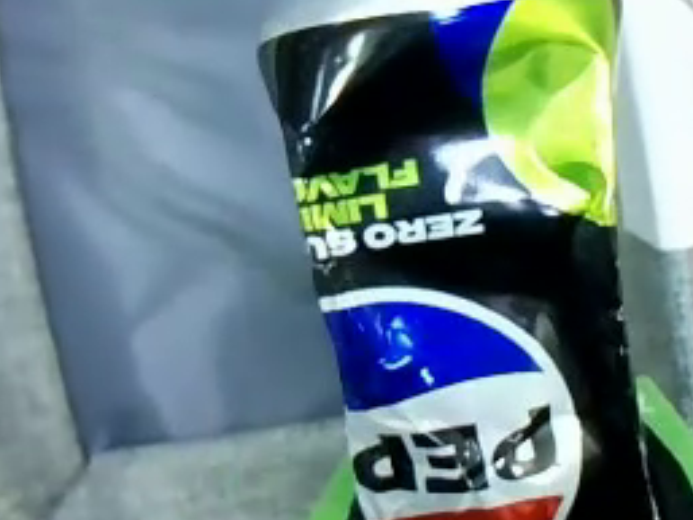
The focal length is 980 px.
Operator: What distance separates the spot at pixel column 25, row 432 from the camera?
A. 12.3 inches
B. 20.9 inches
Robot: A.
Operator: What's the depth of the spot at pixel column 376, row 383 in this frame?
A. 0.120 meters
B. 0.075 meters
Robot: A.
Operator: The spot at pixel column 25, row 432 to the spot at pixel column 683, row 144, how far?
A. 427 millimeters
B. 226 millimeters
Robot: B.
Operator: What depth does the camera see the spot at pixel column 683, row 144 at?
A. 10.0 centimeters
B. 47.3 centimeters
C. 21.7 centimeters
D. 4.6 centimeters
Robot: C.
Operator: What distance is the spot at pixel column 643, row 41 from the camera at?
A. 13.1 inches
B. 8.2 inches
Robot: B.
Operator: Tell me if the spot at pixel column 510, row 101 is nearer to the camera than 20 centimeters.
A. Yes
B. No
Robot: A.
